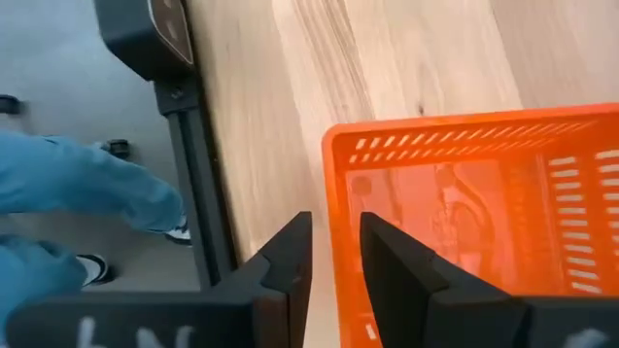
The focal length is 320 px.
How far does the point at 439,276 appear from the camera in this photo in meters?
0.064

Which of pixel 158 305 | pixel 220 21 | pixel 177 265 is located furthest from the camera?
pixel 177 265

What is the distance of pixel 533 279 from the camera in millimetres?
184

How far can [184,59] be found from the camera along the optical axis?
6.68 inches

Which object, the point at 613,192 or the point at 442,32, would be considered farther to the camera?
the point at 442,32

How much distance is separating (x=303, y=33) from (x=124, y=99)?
81.1cm

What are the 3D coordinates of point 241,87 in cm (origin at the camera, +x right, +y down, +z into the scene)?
(-4.2, -5.4, 19.4)

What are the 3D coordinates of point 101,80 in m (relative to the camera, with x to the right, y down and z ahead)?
(-0.560, -0.252, 0.838)

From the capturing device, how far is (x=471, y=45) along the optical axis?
0.202 metres

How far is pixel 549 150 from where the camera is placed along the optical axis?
0.606 feet

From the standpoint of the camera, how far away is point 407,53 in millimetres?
200

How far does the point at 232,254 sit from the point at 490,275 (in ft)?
0.497

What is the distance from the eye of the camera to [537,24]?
0.670ft

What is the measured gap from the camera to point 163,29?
0.491 ft

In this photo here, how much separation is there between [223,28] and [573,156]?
0.219 m

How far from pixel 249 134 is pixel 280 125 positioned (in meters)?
0.020

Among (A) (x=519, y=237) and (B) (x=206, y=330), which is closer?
(B) (x=206, y=330)

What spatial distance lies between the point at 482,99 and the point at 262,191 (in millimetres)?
149

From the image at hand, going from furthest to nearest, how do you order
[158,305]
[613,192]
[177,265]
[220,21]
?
[177,265] > [220,21] > [613,192] > [158,305]

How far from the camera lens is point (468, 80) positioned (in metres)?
0.199

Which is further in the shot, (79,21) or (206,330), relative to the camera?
(79,21)

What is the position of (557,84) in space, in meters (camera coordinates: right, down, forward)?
(0.159, -0.057, 0.200)

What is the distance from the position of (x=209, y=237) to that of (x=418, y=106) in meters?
0.150
